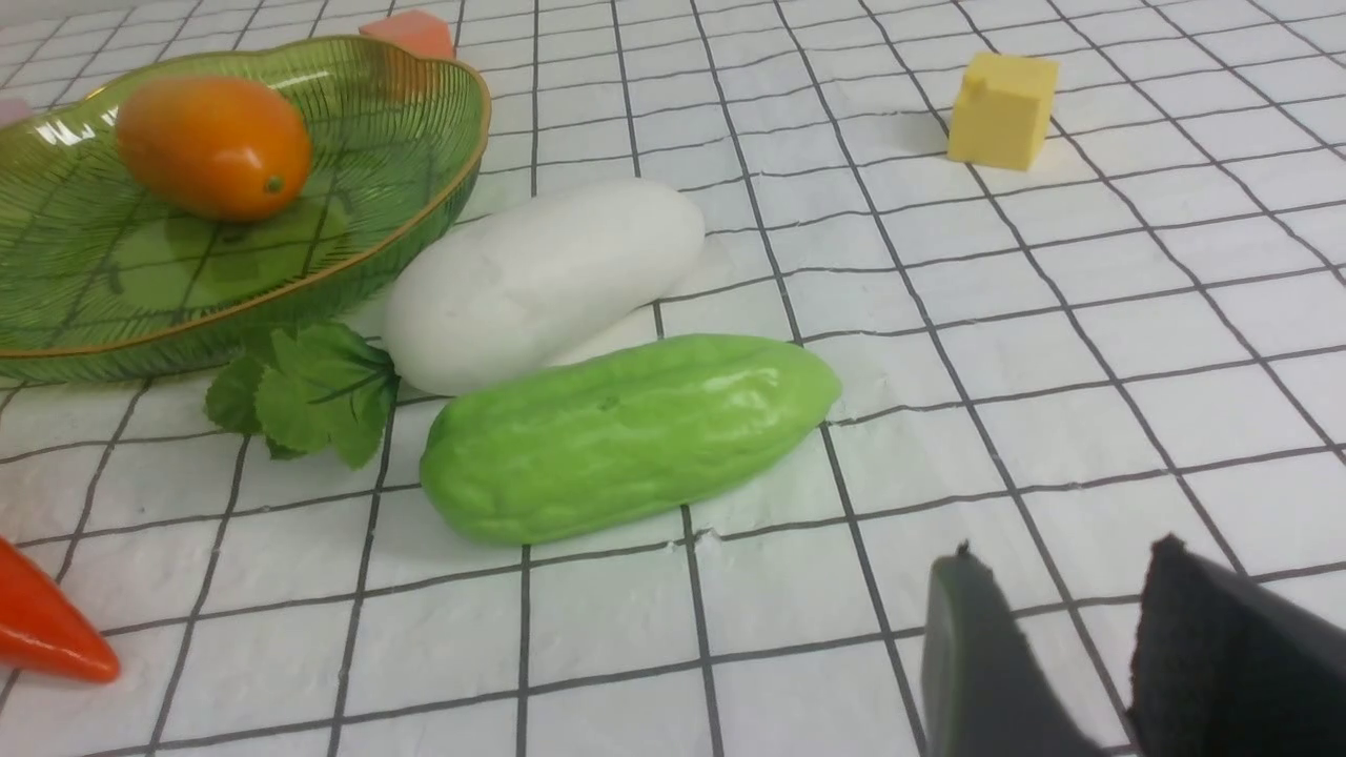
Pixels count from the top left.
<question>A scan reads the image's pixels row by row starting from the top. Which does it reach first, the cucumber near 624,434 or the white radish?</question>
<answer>The white radish.</answer>
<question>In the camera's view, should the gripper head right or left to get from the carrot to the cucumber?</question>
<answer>Right.</answer>
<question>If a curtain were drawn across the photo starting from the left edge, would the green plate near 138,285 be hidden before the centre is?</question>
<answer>Yes.</answer>
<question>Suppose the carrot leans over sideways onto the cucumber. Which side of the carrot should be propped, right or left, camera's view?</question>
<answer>Right.</answer>
